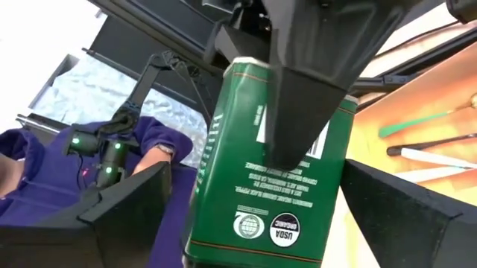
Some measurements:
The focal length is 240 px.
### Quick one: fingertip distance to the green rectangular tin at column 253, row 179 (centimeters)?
2.3

